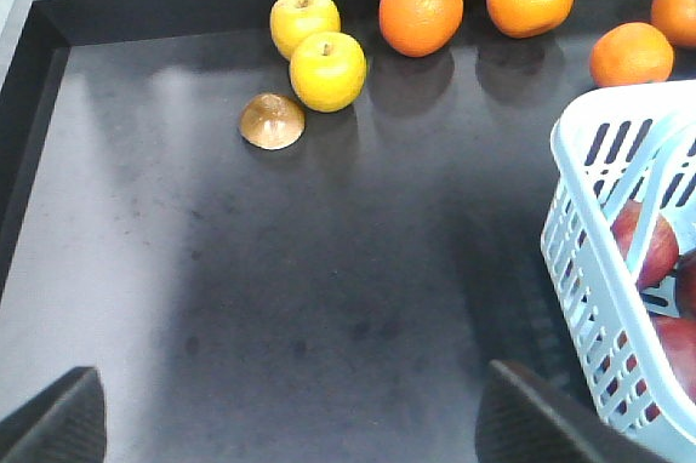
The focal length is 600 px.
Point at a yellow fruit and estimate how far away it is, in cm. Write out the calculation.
Location: (327, 64)
Opposite edges: (327, 32), (327, 112)
Span in pixels = 112 - 32 = 80 px
Actual span ≈ 8.1 cm
Distance = focal length × actual span / span in pixels = 600 × 8.1 / 80 = 60.8 cm
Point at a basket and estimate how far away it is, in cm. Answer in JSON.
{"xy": [621, 141], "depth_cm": 48.6}
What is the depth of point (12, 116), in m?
0.63
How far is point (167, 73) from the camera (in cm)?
70.8
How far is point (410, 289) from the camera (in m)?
0.52
